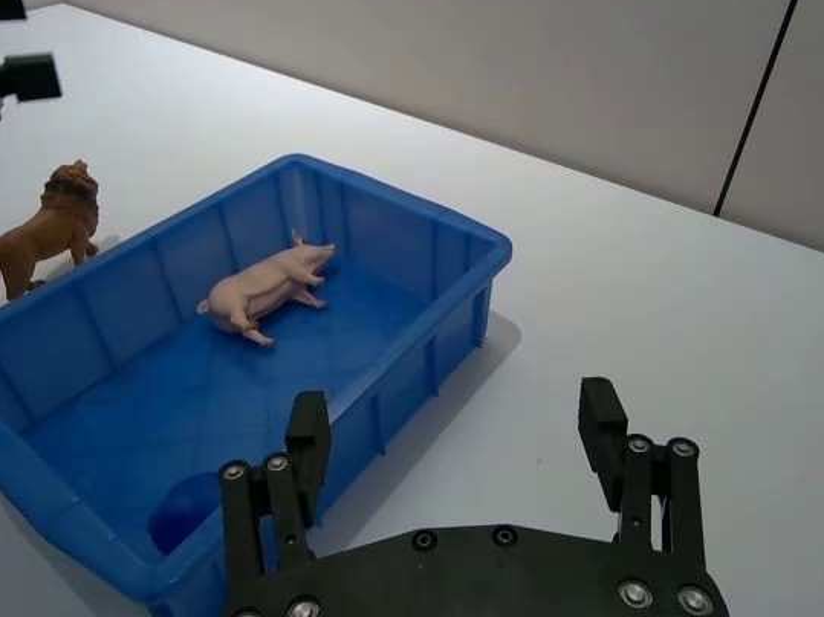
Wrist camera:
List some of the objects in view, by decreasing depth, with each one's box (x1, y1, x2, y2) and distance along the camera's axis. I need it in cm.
- pink pig figurine: [197, 229, 336, 347]; 35.2 cm
- dark blue round object: [147, 472, 220, 556]; 27.3 cm

